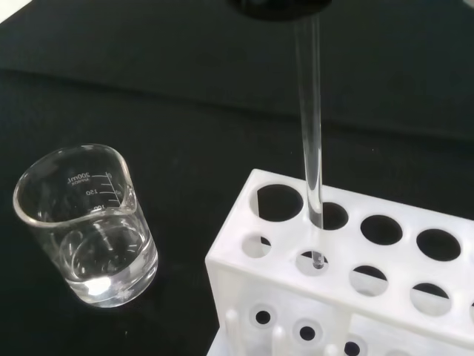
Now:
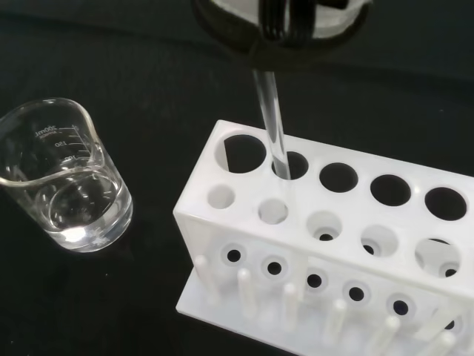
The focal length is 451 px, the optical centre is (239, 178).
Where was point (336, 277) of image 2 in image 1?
[377, 346]
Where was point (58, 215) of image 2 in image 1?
[80, 265]
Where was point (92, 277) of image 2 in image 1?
[111, 334]
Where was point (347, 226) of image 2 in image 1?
[395, 281]
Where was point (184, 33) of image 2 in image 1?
[216, 97]
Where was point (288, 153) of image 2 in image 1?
[324, 203]
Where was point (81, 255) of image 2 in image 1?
[101, 311]
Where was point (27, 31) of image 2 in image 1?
[66, 93]
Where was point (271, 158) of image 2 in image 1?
[308, 207]
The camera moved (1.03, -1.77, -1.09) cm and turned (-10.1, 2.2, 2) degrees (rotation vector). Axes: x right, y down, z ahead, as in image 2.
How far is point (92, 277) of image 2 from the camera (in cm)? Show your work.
Same point in image 1: (111, 334)
Lens distortion: small
Corrected for the turn = (111, 334) rotated by (10.1, -2.2, -2) degrees = (102, 255)
Parallax in y = 255 - 277 = -22 px
Pixels from centre = 255 - 178 = 77 px
Depth = (focal length * move down - pixels from centre * move ahead) / parallax = (451 * (-1.77) - 77 * (-1.09)) / (-22) = (-798.27 - (-83.93)) / (-22) = -714.34 / (-22) = 32.5 cm
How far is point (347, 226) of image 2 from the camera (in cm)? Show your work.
Same point in image 1: (395, 281)
Lens distortion: small
Corrected for the turn = (395, 281) rotated by (10.1, -2.2, -2) degrees = (375, 194)
Parallax in y = 194 - 226 = -32 px
Pixels from centre = 194 - 178 = 16 px
Depth = (focal length * move down - pixels from centre * move ahead) / parallax = (451 * (-1.77) - 16 * (-1.09)) / (-32) = (-798.27 - (-17.44)) / (-32) = -780.83 / (-32) = 24.4 cm
